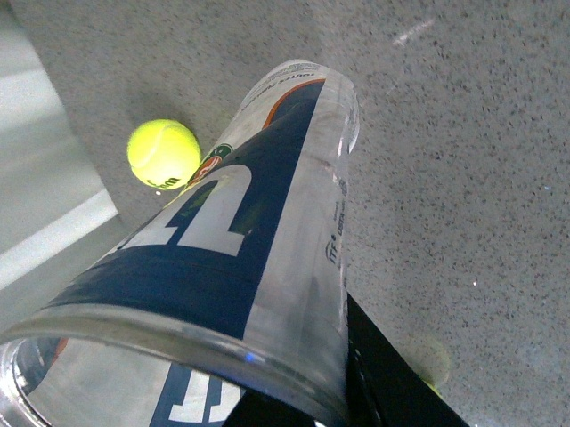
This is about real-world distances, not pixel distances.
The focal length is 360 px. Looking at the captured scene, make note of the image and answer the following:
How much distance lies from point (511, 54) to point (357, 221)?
0.552ft

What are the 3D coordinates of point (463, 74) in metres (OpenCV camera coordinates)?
(0.120, -0.097, 0.237)

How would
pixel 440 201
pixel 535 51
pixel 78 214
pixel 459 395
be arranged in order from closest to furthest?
pixel 535 51, pixel 440 201, pixel 459 395, pixel 78 214

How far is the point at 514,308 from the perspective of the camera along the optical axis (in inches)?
12.11

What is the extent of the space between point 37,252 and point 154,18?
285 mm

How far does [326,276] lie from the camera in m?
0.076

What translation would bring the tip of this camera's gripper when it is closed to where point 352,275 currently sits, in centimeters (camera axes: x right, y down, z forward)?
(6.0, 3.7, 26.3)

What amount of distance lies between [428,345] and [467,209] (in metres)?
0.164

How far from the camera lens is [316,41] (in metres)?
0.266

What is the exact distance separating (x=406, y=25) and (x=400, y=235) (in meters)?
0.167

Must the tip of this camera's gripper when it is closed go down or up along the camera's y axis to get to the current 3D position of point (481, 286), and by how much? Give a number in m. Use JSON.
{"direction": "down", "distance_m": 0.039}

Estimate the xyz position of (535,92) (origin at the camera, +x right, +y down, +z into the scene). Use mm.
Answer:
(161, -81, 226)

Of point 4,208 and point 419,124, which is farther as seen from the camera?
point 4,208

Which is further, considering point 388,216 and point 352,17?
point 388,216

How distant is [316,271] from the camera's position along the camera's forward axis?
0.242ft

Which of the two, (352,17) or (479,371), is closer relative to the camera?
(352,17)

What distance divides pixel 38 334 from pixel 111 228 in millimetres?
479

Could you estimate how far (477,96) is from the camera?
24.0 centimetres

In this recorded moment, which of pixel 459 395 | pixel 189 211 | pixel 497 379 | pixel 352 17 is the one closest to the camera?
pixel 189 211

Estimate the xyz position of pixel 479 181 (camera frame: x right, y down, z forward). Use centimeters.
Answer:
(14.7, -2.8, 26.7)

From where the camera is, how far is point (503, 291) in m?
0.304

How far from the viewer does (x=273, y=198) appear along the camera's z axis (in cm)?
8.2

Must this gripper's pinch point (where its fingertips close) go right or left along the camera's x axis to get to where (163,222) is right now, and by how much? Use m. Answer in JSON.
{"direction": "left", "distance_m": 0.035}

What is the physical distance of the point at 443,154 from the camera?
26.8 cm

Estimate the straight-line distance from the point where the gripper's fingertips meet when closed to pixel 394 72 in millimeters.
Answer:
209

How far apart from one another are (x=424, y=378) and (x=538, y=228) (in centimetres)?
21.9

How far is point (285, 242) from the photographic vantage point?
0.240ft
